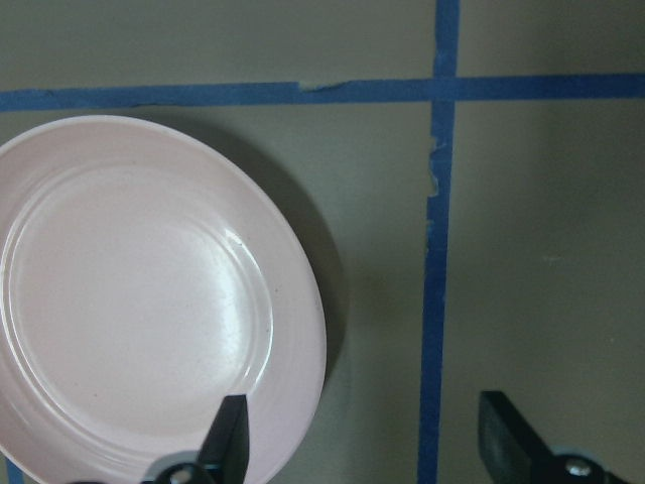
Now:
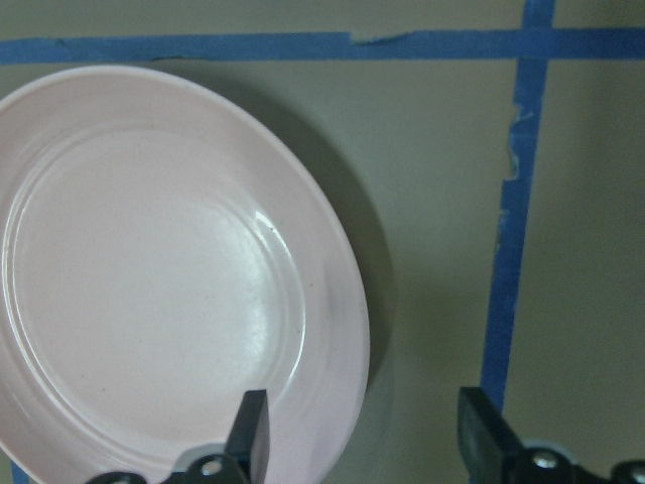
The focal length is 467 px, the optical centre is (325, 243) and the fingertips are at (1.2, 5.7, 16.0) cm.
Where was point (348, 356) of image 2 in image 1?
[309, 347]
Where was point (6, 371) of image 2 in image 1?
[5, 384]
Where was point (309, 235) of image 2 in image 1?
[272, 248]
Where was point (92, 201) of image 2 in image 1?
[81, 227]
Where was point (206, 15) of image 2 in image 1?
[177, 70]
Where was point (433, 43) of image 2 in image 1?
[365, 90]
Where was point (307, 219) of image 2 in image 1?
[270, 235]
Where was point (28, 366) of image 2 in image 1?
[25, 378]
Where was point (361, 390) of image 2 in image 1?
[321, 377]
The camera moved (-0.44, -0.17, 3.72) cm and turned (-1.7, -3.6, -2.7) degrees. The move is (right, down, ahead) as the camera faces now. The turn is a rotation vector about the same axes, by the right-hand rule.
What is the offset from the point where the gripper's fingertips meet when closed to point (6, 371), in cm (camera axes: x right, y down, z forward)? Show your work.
Same point in image 1: (5, 384)
Lens distortion: small
Corrected for the turn = (5, 384) rotated by (1.7, 3.6, 2.7) degrees = (43, 350)
Shift in x = 43 - 6 = 37 px
Pixels from centre = 43 - 325 = -282 px
Depth = (focal length * move right - pixels from centre * move ahead) / shift = (467 * (-0.44) - (-282) * 3.72) / 37 = (-205.48 - (-1049.04)) / 37 = 843.56 / 37 = 22.8 cm
Right of the camera = (x - centre x) * depth / focal length = (6 - 325) * 22.8 / 467 = -15.6 cm
Down from the camera = (y - centre y) * depth / focal length = (371 - 243) * 22.8 / 467 = 6.2 cm
Offset = (right, down, depth) - fingertips = (-15.6, 6.2, 22.8) - (1.2, 5.7, 16.0) = (-16.8, 0.5, 6.8) cm
Between the fingers? no
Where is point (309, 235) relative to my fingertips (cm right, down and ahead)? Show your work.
Same point in image 1: (272, 248)
Lens distortion: small
Corrected for the turn = (272, 248) rotated by (1.7, 3.6, 2.7) degrees = (302, 232)
Shift in x = 302 - 309 = -7 px, too small to triangulate
Depth ≈ 18.3 cm
Right of the camera = (x - centre x) * depth / focal length = (309 - 325) * 18.3 / 467 = -0.6 cm
Down from the camera = (y - centre y) * depth / focal length = (235 - 243) * 18.3 / 467 = -0.3 cm
Offset = (right, down, depth) - fingertips = (-0.6, -0.3, 18.3) - (1.2, 5.7, 16.0) = (-1.8, -6.0, 2.3) cm
Between the fingers? no
